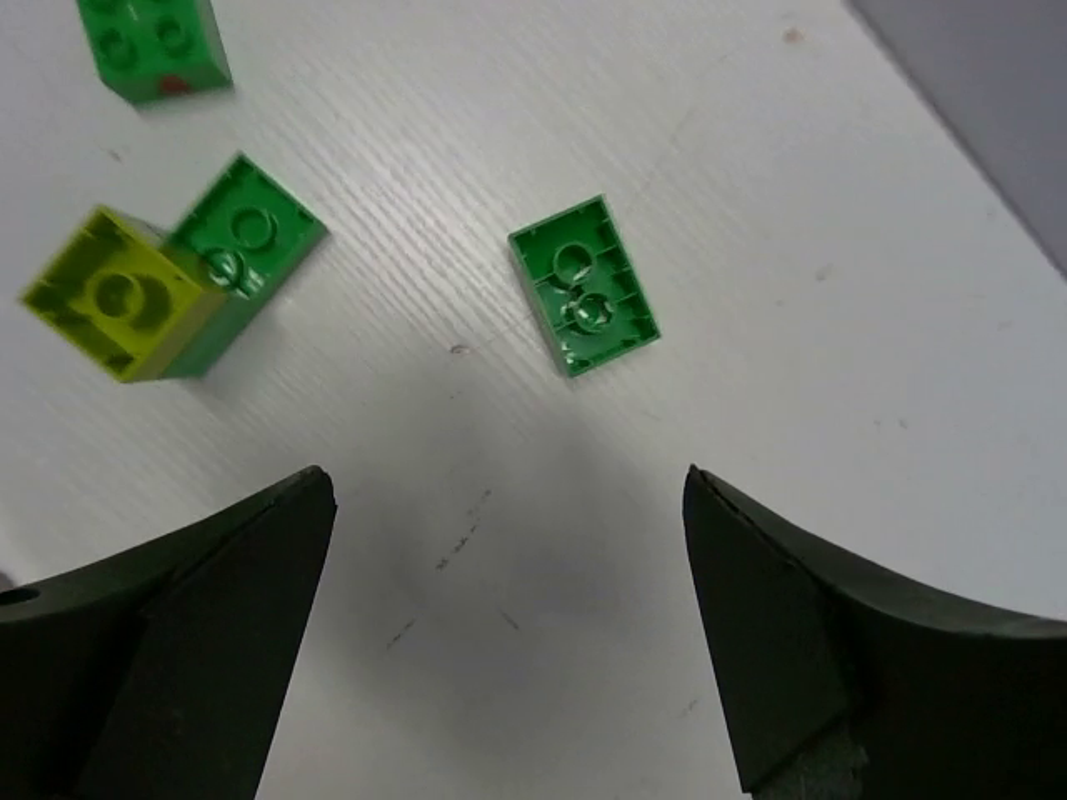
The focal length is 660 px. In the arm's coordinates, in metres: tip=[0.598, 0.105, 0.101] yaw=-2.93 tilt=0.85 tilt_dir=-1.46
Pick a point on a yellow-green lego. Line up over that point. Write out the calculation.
Yellow-green lego: at (127, 300)
Spot straight below the gripper: (490, 449)
Offset right in the picture ≈ -0.096 m
Offset up in the picture ≈ 0.043 m
Picture right, in the arm's axes = (cos(yaw), sin(yaw)) = (cos(-2.93), sin(-2.93)) = (-0.978, -0.210)
Picture up, in the arm's axes = (-sin(yaw), cos(yaw)) = (0.210, -0.978)
Move = offset right × picture right + offset up × picture up = -0.096 × (-0.978, -0.210) + 0.043 × (0.210, -0.978) = (0.103, -0.022) m
Target = tip + move = (0.598, 0.105) + (0.103, -0.022) = (0.701, 0.083) m
Length of the move = √(0.103² + (-0.022)²) = 0.105 m
Already lined up (within 0.02 m)? 0.105 ≥ 0.02, so no
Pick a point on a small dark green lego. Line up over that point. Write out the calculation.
Small dark green lego: at (579, 275)
Spot straight below the gripper: (490, 449)
Offset right in the picture ≈ 0.026 m
Offset up in the picture ≈ 0.057 m
Picture right, in the arm's axes = (cos(yaw), sin(yaw)) = (cos(-2.93), sin(-2.93)) = (-0.978, -0.210)
Picture up, in the arm's axes = (-sin(yaw), cos(yaw)) = (0.210, -0.978)
Move = offset right × picture right + offset up × picture up = 0.026 × (-0.978, -0.210) + 0.057 × (0.210, -0.978) = (-0.013, -0.061) m
Target = tip + move = (0.598, 0.105) + (-0.013, -0.061) = (0.585, 0.044) m
Length of the move = √((-0.013)² + (-0.061)²) = 0.062 m
Already lined up (within 0.02 m)? 0.062 ≥ 0.02, so no
